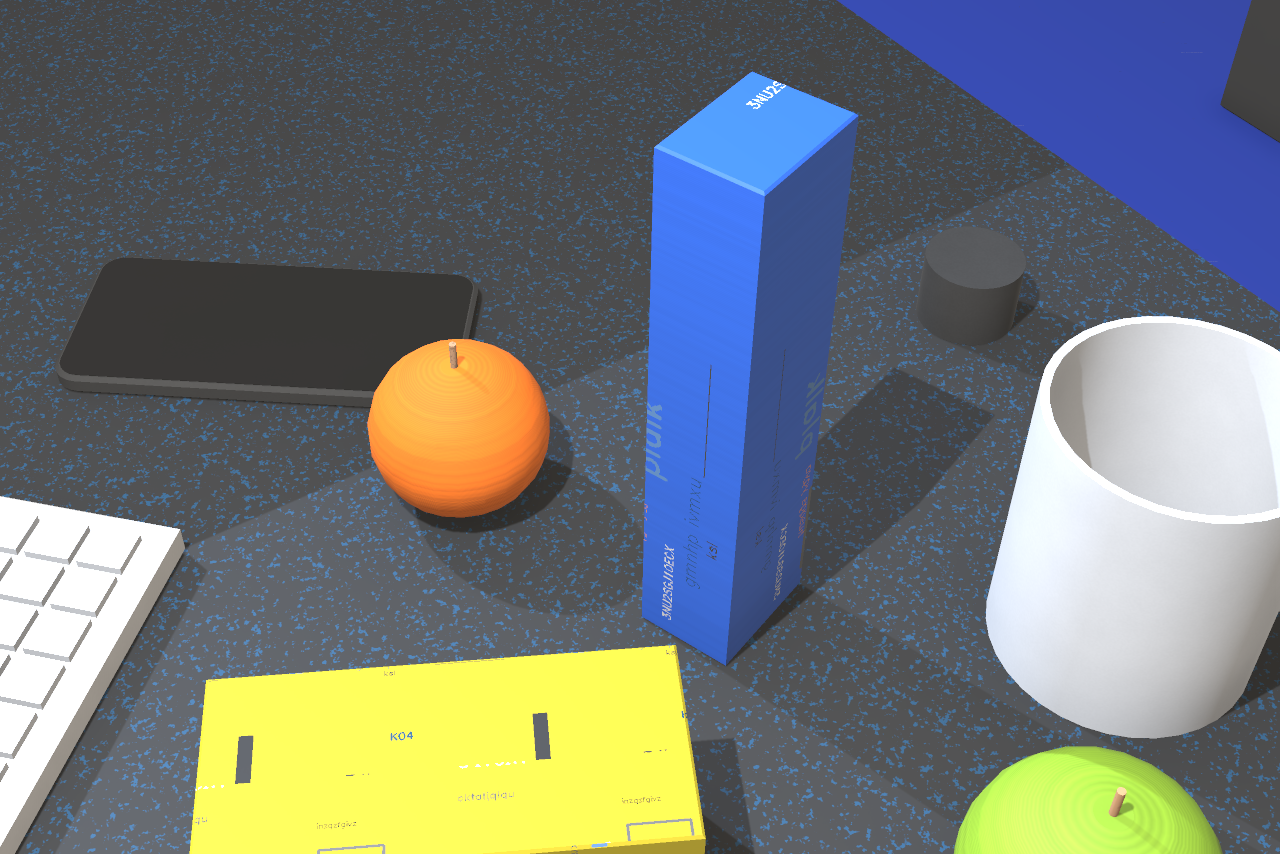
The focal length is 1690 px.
Prompt: I want to know how far the box @ <739, 354> is from pixel <648, 239>. No need to be exact. Spell it out.
Response: Twenty-seven centimetres

Prompt: In this image, which is closer: the box @ <739, 354> or pixel <154, 674>?
Response: The box @ <739, 354>

Prompt: What's the camera's distance to pixel <343, 659>? No need to be exact. Spell it out.
Response: Fifty-six centimetres

Prompt: What's the depth of the phone @ <257, 329> in this frame? No need to be exact. Spell it out.
Response: Sixty-seven centimetres

Prompt: Estimate how far from the lens pixel <878, 513> is. No need to be exact. Spell it out.
Response: Sixty-one centimetres

Prompt: Find the distance between the cap @ <970, 285> and the camera. No need to be exact. Spell it out.
Response: Sixty-six centimetres

